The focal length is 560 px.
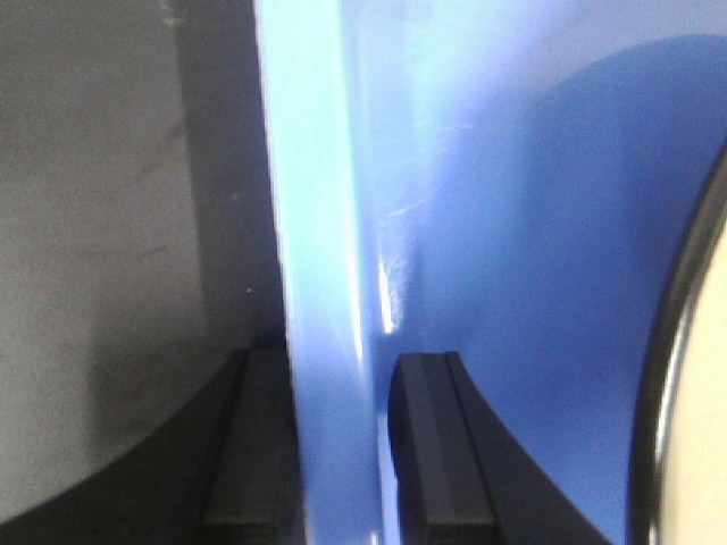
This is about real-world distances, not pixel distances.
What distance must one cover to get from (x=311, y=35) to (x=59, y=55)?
63 mm

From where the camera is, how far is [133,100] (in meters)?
0.128

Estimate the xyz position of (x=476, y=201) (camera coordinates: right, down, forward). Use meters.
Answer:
(0.029, -0.011, 0.132)

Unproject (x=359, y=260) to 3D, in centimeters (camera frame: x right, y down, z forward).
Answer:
(0.2, 0.2, 10.2)

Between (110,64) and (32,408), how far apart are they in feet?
0.259

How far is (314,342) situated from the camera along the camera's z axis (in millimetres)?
101

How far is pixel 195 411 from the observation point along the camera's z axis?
3.44 inches

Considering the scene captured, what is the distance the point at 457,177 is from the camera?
0.431 ft

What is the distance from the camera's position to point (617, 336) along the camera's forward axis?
5.41 inches

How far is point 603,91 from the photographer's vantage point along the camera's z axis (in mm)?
135

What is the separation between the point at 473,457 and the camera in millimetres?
80

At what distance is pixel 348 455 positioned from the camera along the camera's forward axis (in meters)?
0.102

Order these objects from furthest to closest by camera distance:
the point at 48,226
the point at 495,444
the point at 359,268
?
the point at 48,226 → the point at 359,268 → the point at 495,444

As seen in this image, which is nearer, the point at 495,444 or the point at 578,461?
the point at 495,444

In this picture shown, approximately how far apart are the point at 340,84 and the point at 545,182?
6.0 centimetres

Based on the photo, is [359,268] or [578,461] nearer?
[359,268]

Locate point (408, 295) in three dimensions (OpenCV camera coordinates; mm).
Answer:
(14, 11, 133)

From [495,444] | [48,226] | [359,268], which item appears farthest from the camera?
[48,226]

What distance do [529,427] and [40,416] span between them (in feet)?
0.370

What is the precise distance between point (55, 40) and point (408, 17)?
79 mm

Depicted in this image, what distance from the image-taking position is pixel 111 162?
12.8 centimetres

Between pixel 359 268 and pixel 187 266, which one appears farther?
pixel 187 266

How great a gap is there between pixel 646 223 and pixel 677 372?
0.071 metres
